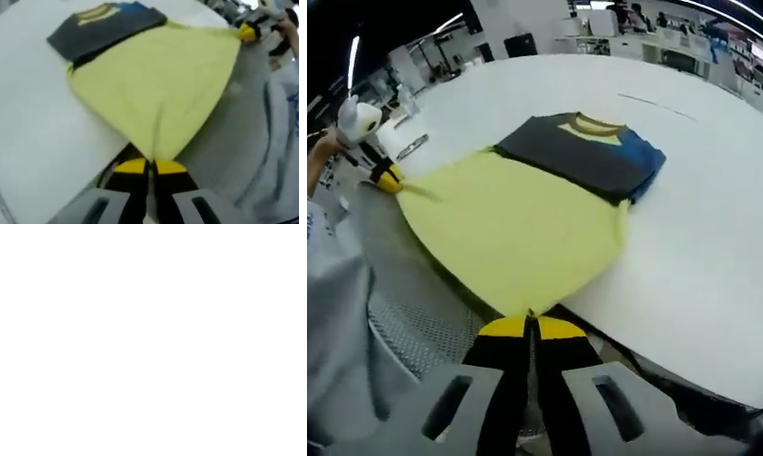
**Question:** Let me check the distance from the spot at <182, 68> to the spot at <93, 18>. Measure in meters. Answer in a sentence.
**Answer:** Taking depth into account, the spot at <182, 68> and the spot at <93, 18> are 0.294 m apart.

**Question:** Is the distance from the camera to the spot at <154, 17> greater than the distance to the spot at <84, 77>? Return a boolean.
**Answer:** true

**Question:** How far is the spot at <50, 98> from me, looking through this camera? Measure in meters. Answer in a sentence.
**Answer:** The z-distance from the camera to the spot at <50, 98> is 0.183 m.

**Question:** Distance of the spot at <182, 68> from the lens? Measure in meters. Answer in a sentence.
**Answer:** The spot at <182, 68> has a depth from the camera of 0.215 m.

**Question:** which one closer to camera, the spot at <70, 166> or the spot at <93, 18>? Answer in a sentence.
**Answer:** Checking the spot at <70, 166> against the spot at <93, 18>, the one with less depth is the spot at <70, 166>.

